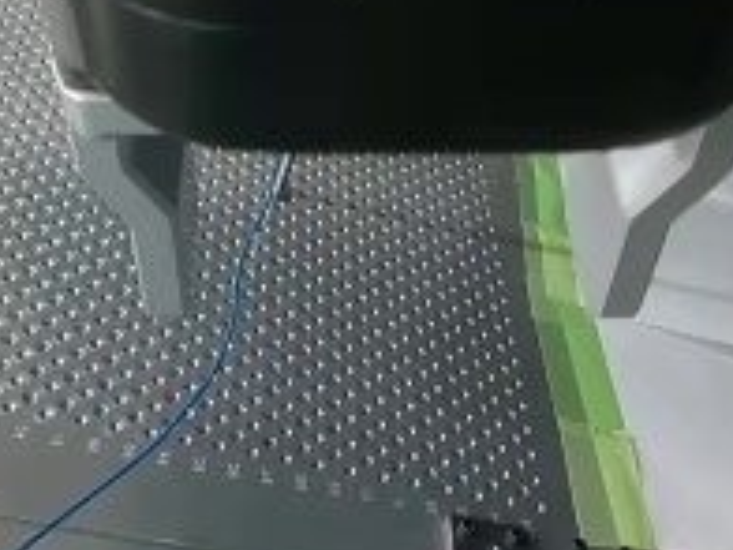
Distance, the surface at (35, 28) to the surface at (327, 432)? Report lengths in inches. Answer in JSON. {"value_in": 17.0}
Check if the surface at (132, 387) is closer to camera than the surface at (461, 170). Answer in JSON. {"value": true}
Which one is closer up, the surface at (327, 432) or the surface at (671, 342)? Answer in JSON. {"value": "surface at (327, 432)"}
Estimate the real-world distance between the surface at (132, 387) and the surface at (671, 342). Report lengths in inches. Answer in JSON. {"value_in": 16.4}
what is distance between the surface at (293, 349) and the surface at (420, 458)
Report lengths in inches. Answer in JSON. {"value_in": 4.2}
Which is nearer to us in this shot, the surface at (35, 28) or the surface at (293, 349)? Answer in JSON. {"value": "surface at (293, 349)"}
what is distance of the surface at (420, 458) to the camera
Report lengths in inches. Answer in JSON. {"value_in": 27.4}
